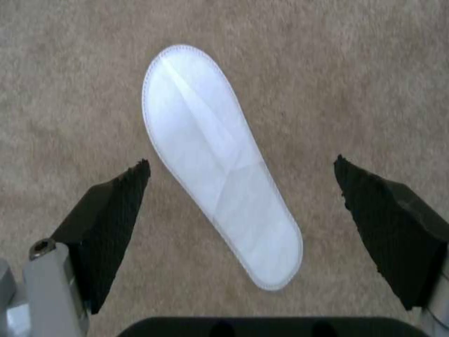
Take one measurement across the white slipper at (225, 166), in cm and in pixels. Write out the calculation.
Actual span ≈ 10.8 cm
Edge pixels: (183, 187), (259, 151)
Span in the image = √((259 - 183)² + (187 - 151)²) = 84 px
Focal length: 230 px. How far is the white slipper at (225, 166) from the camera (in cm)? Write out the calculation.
Distance from the camera = focal length × actual span / span in the image = 230 × 10.8 / 84 = 29.6 cm
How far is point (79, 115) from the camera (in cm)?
27.3
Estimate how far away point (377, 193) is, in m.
0.092
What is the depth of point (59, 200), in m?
0.275
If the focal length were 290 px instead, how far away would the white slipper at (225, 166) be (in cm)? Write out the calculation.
Distance from the camera = focal length × actual span / span in the image = 290 × 10.8 / 84 = 37.3 cm
